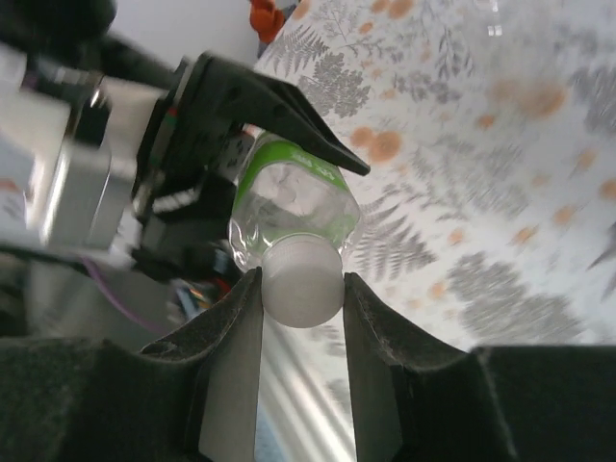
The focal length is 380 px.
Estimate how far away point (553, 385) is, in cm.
3.2
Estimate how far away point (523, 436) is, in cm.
3.2
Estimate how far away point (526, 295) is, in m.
0.338
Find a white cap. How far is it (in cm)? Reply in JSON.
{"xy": [302, 286], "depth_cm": 13.8}
